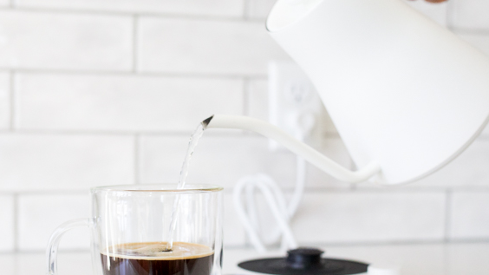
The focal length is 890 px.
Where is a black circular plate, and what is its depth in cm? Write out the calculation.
Location: (309, 271)
Opposite edges: (237, 265), (366, 269)
Size in the image = √((366 − 237)² + (269 − 265)²) = 129 px
True size ≈ 12.1 cm
Distance = focal length × true size / size in the image = 890 × 12.1 / 129 = 83.5 cm
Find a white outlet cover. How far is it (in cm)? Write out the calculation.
Location: (294, 103)
Opposite edges: (278, 61), (315, 147)
Size in the image = √((315 − 278)² + (147 − 61)²) = 94 px
True size ≈ 11.2 cm
Distance = focal length × true size / size in the image = 890 × 11.2 / 94 = 106.0 cm
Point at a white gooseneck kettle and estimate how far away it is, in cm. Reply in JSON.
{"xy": [376, 74], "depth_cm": 72.1}
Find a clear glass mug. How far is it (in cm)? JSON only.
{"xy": [147, 265], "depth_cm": 65.5}
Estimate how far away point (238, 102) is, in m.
1.061
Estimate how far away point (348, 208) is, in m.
1.091
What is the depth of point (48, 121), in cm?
101.1
